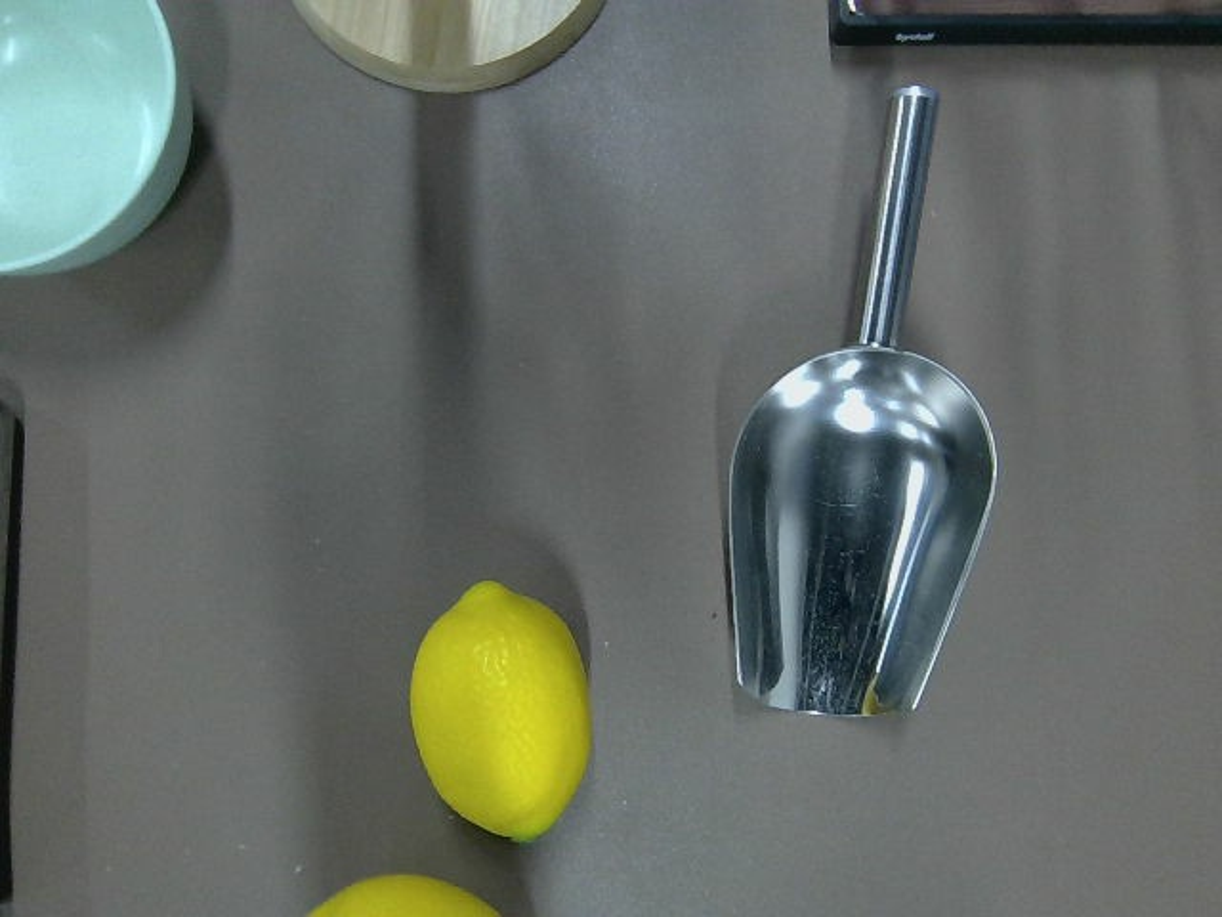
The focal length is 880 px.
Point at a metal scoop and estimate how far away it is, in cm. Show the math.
Location: (863, 469)
Opposite edges: (786, 376), (994, 445)
Apparent size = √((994 - 786)² + (445 - 376)²) = 219 px
Actual size ≈ 8.0 cm
Distance from the camera = focal length · actual size / apparent size = 880 · 8.0 / 219 = 32.1 cm
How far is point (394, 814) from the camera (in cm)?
35.7
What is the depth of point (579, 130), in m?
0.37
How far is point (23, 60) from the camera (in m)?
0.36
